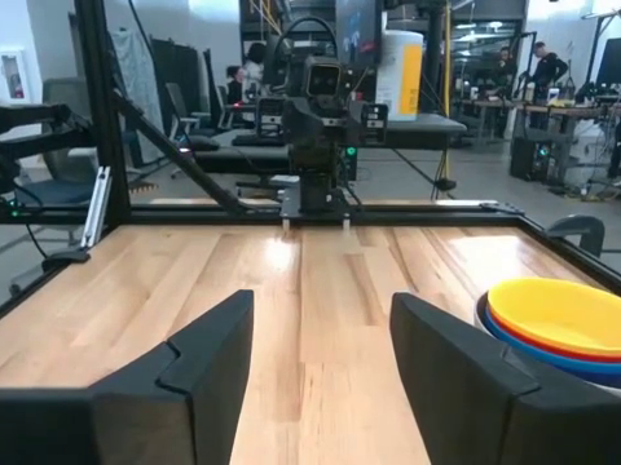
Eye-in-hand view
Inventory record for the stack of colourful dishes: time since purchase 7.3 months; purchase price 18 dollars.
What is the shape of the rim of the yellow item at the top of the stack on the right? Round
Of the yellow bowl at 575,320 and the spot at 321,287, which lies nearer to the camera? the yellow bowl at 575,320
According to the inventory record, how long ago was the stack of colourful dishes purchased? The stack of colourful dishes was purchased 7.3 months ago.
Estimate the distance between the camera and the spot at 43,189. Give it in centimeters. 83.7 centimetres
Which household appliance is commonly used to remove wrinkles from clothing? A clothes iron
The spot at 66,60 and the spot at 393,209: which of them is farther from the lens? the spot at 66,60
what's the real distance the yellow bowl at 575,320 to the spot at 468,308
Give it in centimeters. 12.8 centimetres
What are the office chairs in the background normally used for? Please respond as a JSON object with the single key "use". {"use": "sitting"}
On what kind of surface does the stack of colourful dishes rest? A light wooden tabletop
